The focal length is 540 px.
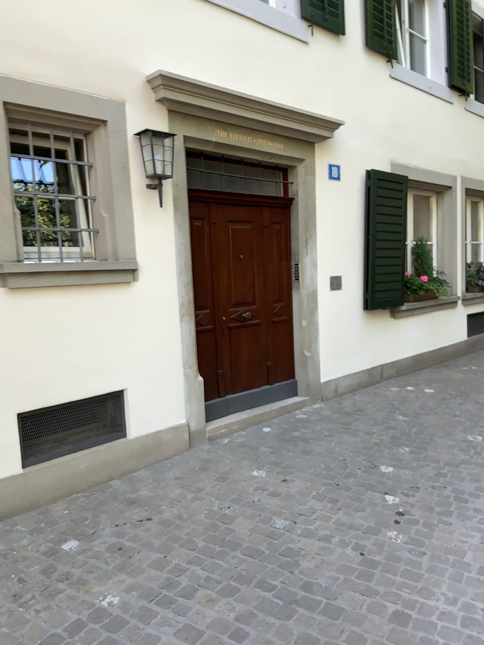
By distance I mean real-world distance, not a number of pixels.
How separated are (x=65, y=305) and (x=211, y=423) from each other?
5.68 ft

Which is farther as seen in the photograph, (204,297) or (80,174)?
(204,297)

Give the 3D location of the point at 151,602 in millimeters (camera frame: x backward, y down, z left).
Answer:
(-2396, 1251, 408)

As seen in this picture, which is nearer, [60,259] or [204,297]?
[60,259]

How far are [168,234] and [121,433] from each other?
5.00 feet

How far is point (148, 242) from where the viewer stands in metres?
3.98

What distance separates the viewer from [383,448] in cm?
415

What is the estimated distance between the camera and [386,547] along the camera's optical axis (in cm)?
280

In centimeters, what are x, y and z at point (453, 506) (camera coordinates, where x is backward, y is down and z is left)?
(-321, 111, -125)

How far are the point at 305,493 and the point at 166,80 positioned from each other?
3020mm

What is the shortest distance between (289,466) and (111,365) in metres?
1.46

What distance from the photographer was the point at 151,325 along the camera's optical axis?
4.02 metres

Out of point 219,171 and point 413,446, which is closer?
point 413,446

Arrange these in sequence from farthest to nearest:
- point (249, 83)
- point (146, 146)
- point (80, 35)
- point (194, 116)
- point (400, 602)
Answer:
point (249, 83), point (194, 116), point (146, 146), point (80, 35), point (400, 602)

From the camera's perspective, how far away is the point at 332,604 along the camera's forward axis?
2.36m

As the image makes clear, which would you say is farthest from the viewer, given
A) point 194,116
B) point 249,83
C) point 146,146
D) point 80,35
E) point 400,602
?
point 249,83

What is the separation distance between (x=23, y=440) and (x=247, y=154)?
2932mm

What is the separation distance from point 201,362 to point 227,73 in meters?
2.41

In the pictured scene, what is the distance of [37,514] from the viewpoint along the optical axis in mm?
3262

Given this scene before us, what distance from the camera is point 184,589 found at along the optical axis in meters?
2.48

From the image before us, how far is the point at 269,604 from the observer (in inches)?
93.4

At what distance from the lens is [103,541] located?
292 centimetres

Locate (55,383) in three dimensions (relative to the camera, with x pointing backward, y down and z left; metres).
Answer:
(-3.45, 0.40, 1.20)
